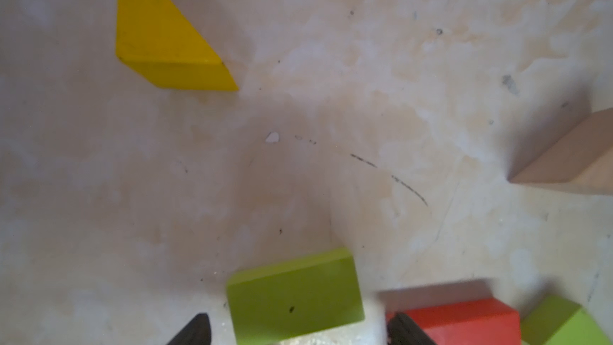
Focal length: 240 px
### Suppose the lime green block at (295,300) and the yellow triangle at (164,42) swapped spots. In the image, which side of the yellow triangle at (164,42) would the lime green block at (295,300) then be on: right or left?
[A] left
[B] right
A

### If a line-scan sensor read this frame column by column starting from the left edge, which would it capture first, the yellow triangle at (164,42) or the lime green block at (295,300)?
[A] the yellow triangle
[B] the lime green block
A

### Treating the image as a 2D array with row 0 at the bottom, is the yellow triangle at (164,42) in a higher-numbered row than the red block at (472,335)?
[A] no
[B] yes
B

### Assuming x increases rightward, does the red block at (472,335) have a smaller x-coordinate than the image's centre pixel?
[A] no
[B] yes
A

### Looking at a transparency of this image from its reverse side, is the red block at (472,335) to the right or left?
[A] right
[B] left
B

